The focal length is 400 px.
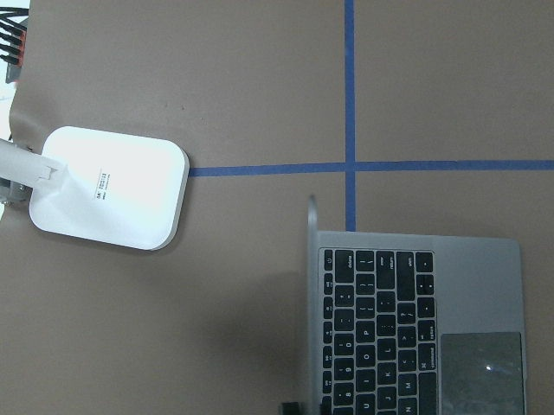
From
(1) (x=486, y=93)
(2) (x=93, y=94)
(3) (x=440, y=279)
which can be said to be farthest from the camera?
(2) (x=93, y=94)

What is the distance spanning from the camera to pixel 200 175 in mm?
440

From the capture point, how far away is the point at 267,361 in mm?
399

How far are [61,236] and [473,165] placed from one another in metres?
0.448

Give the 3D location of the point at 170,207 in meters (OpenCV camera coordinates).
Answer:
(-0.113, -0.001, 0.425)

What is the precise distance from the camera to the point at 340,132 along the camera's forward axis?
0.422m

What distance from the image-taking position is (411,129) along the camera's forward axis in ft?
1.346

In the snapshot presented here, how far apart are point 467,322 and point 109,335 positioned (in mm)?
361

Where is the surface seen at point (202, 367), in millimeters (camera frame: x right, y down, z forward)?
(-75, 162, 409)

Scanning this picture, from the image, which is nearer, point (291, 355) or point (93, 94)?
point (291, 355)

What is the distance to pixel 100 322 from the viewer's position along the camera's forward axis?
0.433 metres

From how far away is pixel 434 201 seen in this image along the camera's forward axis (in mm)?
396

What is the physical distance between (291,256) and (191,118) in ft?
0.627

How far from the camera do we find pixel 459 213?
39.1cm

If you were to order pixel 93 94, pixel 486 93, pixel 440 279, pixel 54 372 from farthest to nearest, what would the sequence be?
pixel 93 94
pixel 54 372
pixel 486 93
pixel 440 279

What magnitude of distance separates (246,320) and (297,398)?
0.292 ft

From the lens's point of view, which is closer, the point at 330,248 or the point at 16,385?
the point at 330,248

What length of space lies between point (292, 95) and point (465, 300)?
269 millimetres

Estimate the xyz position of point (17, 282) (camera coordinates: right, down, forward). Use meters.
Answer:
(-0.295, 0.083, 0.455)

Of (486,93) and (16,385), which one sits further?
(16,385)

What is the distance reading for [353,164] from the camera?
1.360 feet

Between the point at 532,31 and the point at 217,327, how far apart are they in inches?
17.34

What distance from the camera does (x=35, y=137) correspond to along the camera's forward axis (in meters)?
0.479
